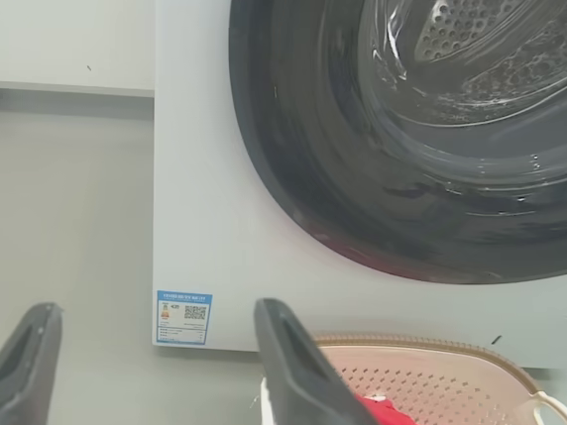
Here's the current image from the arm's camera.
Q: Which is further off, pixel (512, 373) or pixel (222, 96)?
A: pixel (512, 373)
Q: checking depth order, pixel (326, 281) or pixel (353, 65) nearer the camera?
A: pixel (353, 65)
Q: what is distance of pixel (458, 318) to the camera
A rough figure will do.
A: about 645mm
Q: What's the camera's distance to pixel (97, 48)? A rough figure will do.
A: about 1058mm
